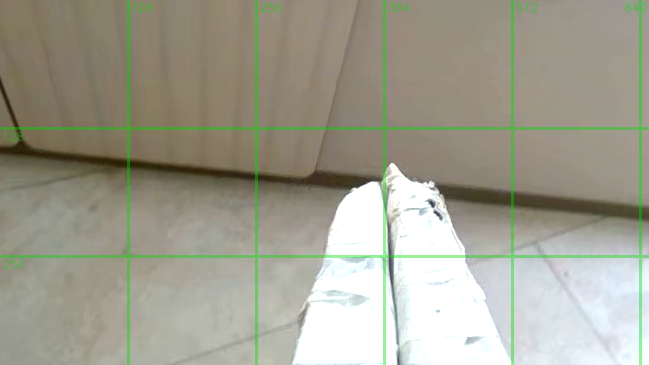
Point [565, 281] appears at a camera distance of 90.7 centimeters.
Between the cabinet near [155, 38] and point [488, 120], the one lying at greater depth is point [488, 120].
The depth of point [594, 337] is 86.1 centimeters.
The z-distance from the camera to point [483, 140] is 84.4 centimeters.
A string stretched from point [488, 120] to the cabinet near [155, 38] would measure 45.1 centimeters.
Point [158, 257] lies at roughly 82.3 centimeters from the camera.
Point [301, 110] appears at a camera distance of 78.0 centimeters.
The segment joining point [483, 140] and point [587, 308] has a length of 32.1 centimeters.
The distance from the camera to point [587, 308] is 88.7 centimeters.
